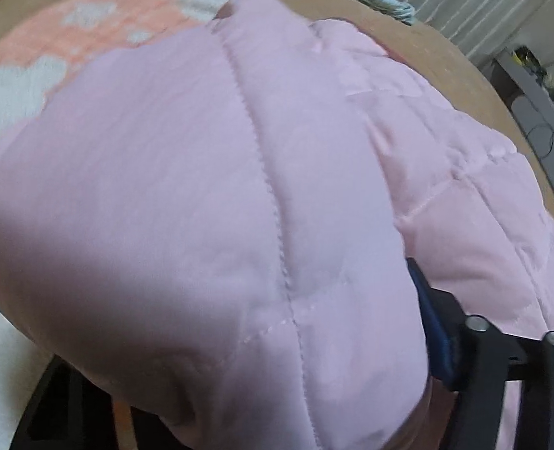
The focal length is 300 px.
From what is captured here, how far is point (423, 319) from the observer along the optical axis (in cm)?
8.2

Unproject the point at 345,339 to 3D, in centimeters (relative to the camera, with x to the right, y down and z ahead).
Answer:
(1.6, 2.9, 6.9)

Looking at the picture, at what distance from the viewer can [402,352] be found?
73mm

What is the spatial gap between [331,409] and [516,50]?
10.283 ft

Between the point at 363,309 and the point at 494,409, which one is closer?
the point at 494,409

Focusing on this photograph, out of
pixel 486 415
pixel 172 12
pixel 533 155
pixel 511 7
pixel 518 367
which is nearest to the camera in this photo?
pixel 486 415

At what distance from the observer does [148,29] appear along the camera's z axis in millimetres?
229

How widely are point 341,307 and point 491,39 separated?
9.491 ft

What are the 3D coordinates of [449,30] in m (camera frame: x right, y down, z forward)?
(1.427, -1.622, 1.774)

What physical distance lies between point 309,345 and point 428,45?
1.02m

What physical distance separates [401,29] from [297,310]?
935mm

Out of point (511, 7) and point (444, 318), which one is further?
point (511, 7)

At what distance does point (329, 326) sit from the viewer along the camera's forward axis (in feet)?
0.22

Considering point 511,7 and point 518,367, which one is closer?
point 518,367

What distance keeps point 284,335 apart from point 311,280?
0.050 feet

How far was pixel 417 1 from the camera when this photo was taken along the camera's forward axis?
1.67 m

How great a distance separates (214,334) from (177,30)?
0.30 m

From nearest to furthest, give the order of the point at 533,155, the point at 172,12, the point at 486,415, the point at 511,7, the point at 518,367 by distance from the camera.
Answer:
the point at 486,415 < the point at 518,367 < the point at 172,12 < the point at 533,155 < the point at 511,7

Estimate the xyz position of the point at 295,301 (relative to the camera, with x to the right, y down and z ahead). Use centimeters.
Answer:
(0.4, 1.8, 6.8)

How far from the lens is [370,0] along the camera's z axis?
64.5 cm

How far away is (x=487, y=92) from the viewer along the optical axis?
881 mm

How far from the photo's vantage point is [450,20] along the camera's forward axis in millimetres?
1697

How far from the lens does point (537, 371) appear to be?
62mm
